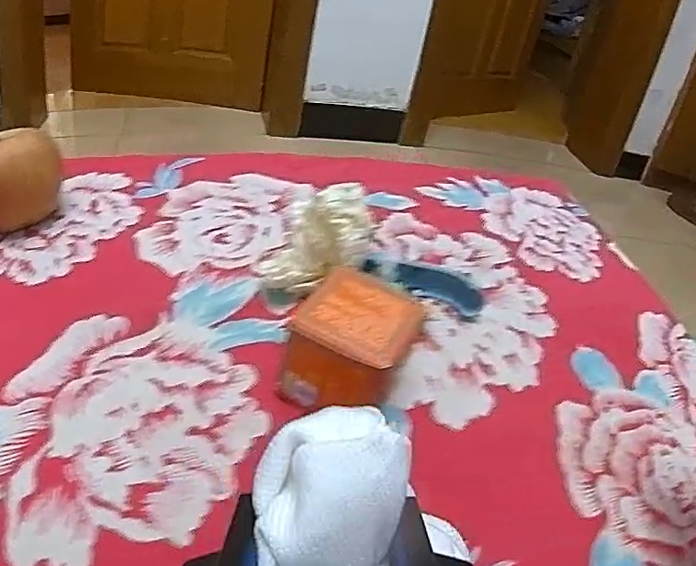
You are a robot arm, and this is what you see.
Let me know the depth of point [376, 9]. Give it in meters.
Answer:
Approximately 1.618 m.
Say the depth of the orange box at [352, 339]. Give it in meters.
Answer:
Approximately 0.218 m.
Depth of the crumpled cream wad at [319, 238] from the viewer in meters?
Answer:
Approximately 0.276 m.
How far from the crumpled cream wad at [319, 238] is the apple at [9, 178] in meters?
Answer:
Approximately 0.187 m.
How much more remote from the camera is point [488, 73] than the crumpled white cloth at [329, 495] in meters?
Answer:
Approximately 2.211 m.
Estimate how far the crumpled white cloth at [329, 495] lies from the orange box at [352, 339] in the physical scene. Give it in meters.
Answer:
Approximately 0.124 m.
